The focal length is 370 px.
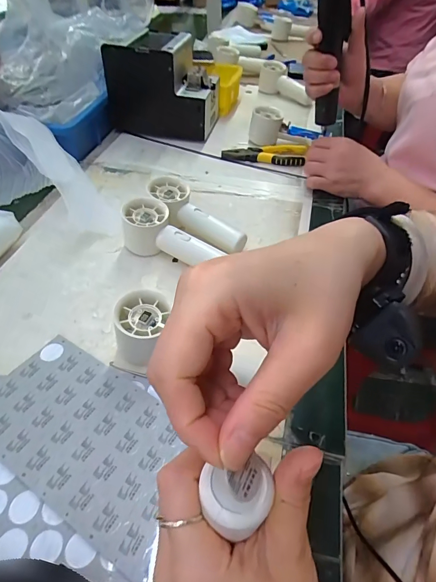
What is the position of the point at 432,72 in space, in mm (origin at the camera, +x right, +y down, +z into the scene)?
(302, -306, 526)

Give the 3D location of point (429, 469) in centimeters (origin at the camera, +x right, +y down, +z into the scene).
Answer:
(21.7, 18.3, 38.5)

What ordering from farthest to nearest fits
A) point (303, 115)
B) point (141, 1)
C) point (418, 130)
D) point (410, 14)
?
point (410, 14), point (303, 115), point (141, 1), point (418, 130)

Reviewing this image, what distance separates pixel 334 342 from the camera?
14.7 centimetres

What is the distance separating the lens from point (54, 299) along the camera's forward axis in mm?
422

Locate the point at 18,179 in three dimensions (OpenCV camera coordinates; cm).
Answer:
(-31.3, -17.5, 58.6)

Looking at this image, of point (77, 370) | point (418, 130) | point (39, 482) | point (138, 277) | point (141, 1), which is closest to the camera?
point (39, 482)

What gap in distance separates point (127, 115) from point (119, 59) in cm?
9.0

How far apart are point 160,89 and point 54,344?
1.581 feet

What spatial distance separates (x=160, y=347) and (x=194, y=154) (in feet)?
1.922

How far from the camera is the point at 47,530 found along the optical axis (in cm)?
27.2

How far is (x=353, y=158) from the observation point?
0.550 meters

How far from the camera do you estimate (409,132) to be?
0.532m

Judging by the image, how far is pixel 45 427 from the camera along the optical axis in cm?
32.1

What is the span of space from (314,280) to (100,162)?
58.0 centimetres

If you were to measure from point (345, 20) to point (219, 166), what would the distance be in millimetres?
287

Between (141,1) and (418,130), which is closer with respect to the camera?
(418,130)

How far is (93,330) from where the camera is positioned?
0.398 meters

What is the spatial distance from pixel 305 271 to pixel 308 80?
0.517 m

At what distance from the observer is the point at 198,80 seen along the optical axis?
0.664m

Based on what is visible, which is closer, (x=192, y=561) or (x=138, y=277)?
(x=192, y=561)

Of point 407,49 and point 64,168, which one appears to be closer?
point 64,168

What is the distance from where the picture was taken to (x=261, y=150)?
0.649 m
